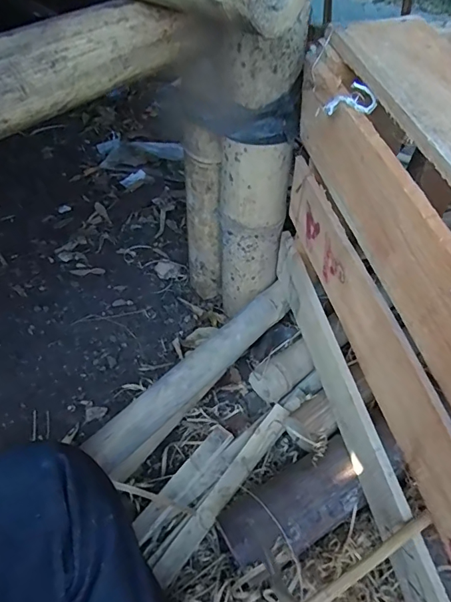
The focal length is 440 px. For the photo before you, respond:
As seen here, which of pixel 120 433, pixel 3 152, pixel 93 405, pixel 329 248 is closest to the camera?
pixel 329 248

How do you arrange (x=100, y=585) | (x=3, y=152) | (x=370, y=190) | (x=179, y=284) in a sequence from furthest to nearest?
1. (x=3, y=152)
2. (x=179, y=284)
3. (x=100, y=585)
4. (x=370, y=190)

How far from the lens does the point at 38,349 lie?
67.6 centimetres

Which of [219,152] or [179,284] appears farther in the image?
[179,284]

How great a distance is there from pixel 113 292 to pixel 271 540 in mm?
467

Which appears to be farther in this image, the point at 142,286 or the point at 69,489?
the point at 142,286

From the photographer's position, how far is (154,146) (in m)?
1.049

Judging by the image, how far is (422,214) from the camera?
0.889 ft

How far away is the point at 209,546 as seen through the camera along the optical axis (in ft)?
1.706

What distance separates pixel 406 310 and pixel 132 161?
871 mm

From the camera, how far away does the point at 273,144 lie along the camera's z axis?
1.560 ft

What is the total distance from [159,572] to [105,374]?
27.4cm

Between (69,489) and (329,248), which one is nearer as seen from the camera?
(69,489)

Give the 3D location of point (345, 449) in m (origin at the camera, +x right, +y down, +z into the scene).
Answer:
(0.138, 0.170, 0.506)

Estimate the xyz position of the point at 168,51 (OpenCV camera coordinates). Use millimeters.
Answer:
(-53, -231, 407)

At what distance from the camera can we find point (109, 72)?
377mm

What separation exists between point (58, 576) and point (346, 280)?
13.74 inches

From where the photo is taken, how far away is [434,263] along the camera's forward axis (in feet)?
0.880

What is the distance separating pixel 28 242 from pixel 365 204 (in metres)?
0.700

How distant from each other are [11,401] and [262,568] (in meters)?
0.403

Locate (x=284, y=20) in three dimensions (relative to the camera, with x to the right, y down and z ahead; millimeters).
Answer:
(42, -202, 317)

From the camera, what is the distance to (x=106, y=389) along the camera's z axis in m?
0.639

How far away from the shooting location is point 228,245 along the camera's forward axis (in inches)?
23.49
